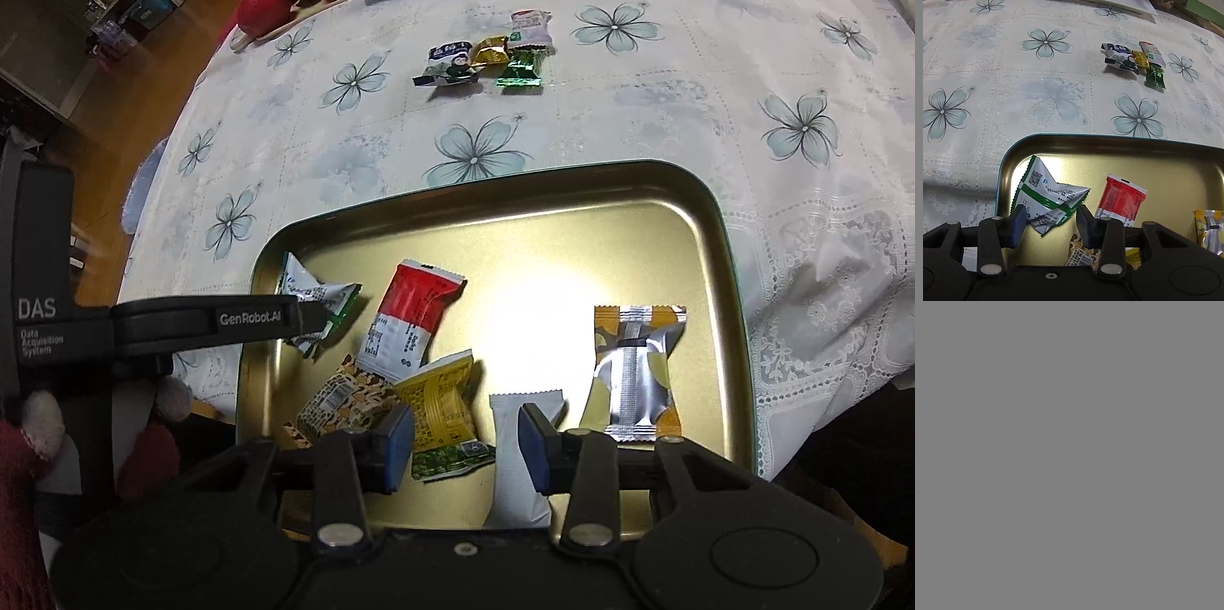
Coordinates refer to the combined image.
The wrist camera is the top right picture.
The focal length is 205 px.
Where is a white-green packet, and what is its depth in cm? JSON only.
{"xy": [1047, 191], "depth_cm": 17.2}
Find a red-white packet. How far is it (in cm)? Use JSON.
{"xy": [1121, 199], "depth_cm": 19.5}
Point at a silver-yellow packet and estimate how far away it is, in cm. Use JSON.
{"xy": [1210, 229], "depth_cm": 18.2}
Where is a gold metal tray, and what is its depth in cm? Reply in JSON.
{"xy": [1132, 150], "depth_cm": 21.8}
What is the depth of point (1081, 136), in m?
0.190
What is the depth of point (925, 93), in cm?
23.9
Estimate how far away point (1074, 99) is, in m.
0.246
